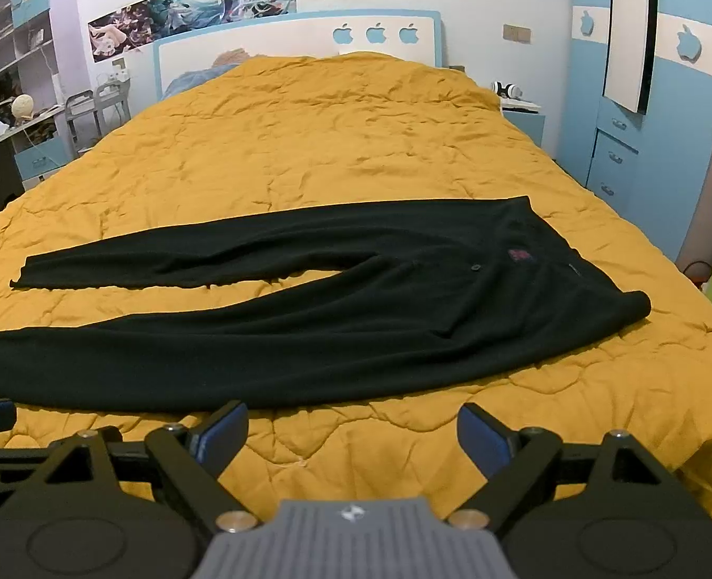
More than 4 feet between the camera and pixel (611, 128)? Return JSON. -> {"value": true}
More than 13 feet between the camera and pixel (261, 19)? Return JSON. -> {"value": false}
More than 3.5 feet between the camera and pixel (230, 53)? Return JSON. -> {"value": true}
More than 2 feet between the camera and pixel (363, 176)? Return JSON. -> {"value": true}
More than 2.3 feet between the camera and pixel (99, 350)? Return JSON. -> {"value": false}
